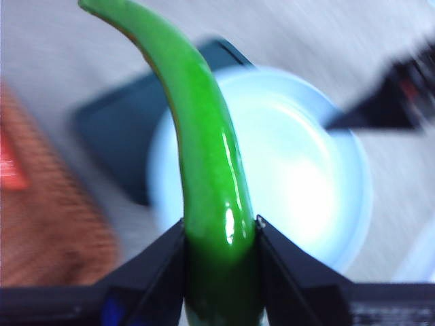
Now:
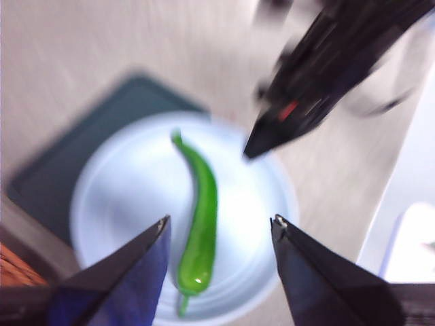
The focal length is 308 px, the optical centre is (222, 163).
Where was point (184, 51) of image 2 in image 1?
[265, 27]
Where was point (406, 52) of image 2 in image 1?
out of view
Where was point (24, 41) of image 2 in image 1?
out of view
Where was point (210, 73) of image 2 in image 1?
[286, 55]
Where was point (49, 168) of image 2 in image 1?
[118, 111]
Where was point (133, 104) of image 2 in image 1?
hidden
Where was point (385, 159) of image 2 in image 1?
out of view
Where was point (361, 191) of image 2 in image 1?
[414, 211]
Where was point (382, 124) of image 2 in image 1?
out of view
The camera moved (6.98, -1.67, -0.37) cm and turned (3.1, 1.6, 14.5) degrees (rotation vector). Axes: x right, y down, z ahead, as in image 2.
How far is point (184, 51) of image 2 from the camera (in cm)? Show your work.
In image 1: (265, 27)
Lens distortion: small
Without the rotation = (265, 27) rotated by (-3.1, -1.6, -14.5) degrees = (223, 41)
Parallax in x = 223 - 184 = 39 px
Pixels from centre = 223 - 222 = 1 px
Depth = (focal length * move right - pixels from centre * move ahead) / parallax = (308 * 6.98 - 1 * (-0.37)) / 39 = (2149.84 - (-0.37)) / 39 = 2150.21 / 39 = 55.1 cm
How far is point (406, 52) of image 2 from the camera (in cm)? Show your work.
In image 1: out of view, so can't triangulate
Depth by eye: about 61.5 cm
